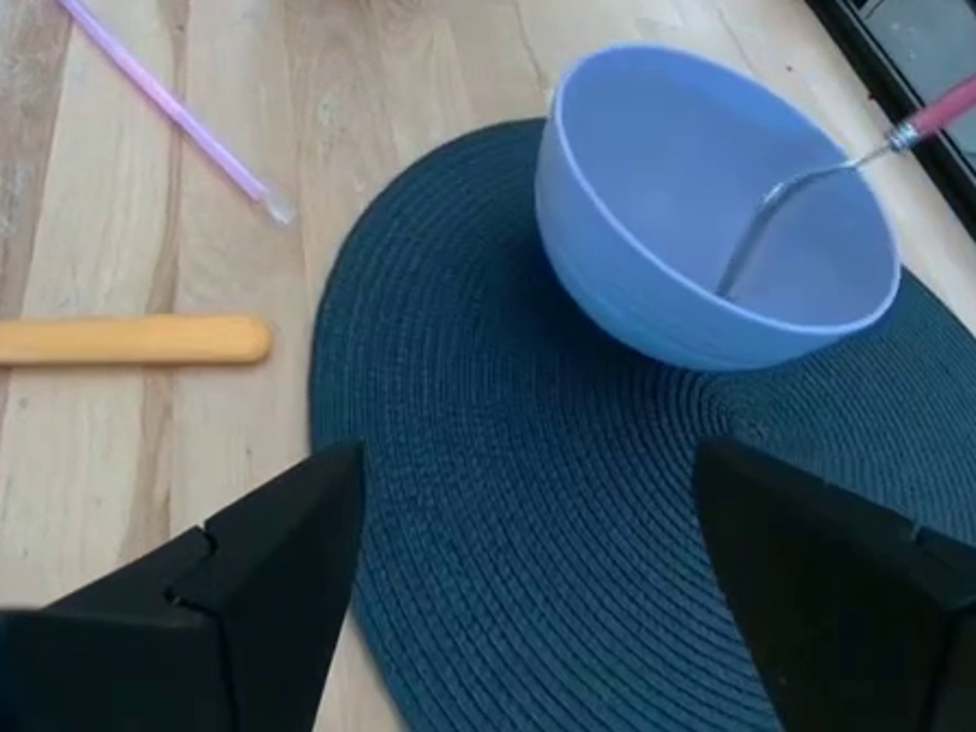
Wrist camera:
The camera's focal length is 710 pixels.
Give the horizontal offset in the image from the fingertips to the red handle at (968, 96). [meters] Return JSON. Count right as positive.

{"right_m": 0.171}

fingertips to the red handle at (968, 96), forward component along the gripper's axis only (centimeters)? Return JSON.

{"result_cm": 17.0}

